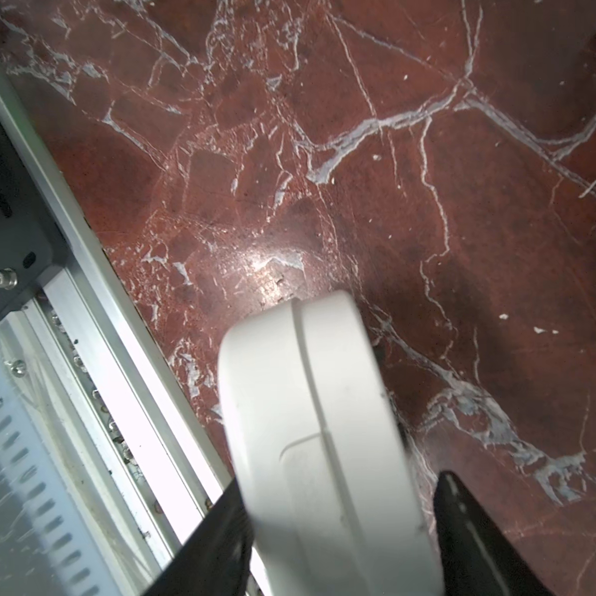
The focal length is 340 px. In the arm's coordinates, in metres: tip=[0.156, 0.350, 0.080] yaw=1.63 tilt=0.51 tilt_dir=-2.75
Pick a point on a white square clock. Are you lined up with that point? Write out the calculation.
White square clock: pixel (317, 406)
Spot straight below the gripper: (344, 488)
Gap right in the picture ≈ -0.003 m
Gap up in the picture ≈ 0.027 m
Picture right, in the arm's axes = (cos(yaw), sin(yaw)) = (cos(1.63), sin(1.63)) = (-0.059, 0.998)
Picture up, in the arm's axes = (-sin(yaw), cos(yaw)) = (-0.998, -0.059)
Move = gap right · picture right + gap up · picture up = -0.003 · (-0.059, 0.998) + 0.027 · (-0.998, -0.059) = (-0.027, -0.005) m
New position = tip + move = (0.156, 0.350) + (-0.027, -0.005) = (0.129, 0.345) m
Length of the move = √((-0.027)² + (-0.005)²) = 0.027 m
Lined up (within 0.02 m)? 0.027 ≥ 0.02, so no
